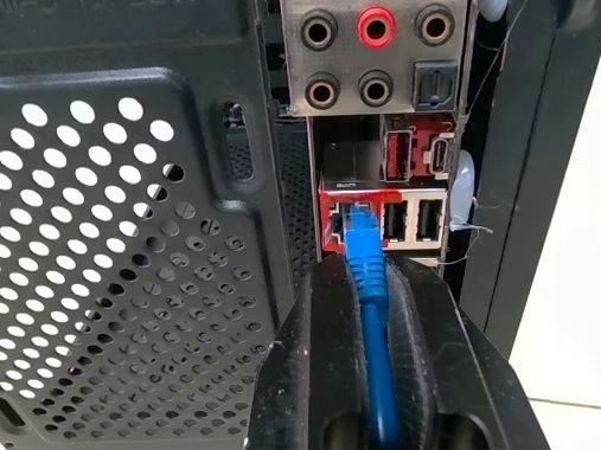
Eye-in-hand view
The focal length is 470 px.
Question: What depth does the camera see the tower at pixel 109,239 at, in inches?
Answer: about 5in

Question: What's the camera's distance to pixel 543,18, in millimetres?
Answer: about 88mm

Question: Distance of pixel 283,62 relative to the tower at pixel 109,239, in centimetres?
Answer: about 6cm

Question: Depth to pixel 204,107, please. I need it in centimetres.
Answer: about 10cm

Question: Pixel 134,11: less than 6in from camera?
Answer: yes

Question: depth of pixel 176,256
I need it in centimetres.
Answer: about 13cm

